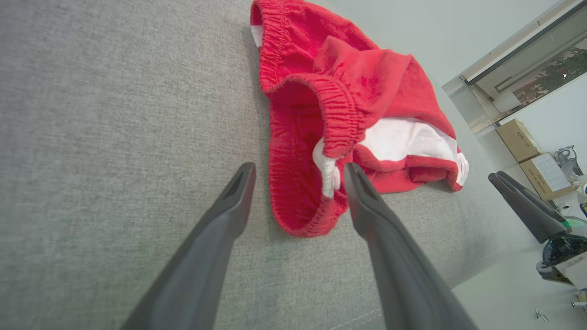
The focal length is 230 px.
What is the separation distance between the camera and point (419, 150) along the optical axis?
188 millimetres

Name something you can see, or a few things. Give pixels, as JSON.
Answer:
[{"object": "shorts", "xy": [348, 105]}, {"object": "elastic band", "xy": [337, 119]}]

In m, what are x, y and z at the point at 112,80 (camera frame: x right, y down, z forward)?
(-0.087, -0.038, 0.104)

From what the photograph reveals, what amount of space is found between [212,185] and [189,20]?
11.7cm

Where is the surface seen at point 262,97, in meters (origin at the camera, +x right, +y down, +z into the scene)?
(-0.021, -0.043, 0.155)

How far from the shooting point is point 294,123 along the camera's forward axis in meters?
0.142

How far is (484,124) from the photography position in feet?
9.028

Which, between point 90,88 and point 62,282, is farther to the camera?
point 90,88

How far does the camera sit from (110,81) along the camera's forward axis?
104mm

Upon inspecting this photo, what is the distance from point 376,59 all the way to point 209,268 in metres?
0.156

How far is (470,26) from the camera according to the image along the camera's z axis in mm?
784

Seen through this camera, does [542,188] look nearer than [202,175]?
No

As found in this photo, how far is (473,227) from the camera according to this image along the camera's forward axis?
284 mm

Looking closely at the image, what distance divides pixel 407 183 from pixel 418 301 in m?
0.169

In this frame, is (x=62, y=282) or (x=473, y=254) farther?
(x=473, y=254)

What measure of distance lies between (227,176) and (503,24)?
1172 millimetres

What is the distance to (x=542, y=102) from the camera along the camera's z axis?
2.531 meters

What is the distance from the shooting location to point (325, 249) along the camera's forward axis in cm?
14.1
